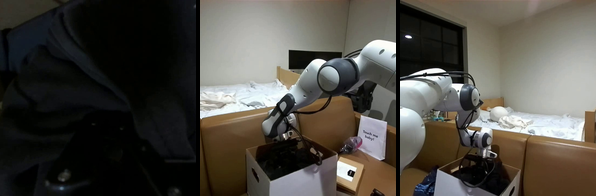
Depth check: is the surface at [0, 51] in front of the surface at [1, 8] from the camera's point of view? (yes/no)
no

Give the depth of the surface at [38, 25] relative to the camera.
About 272 mm.

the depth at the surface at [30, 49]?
It's roughly 286 mm from the lens.

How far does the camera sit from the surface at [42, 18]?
That's 268 mm.

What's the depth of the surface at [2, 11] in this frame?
Approximately 266 mm.

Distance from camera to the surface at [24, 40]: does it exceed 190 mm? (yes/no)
yes

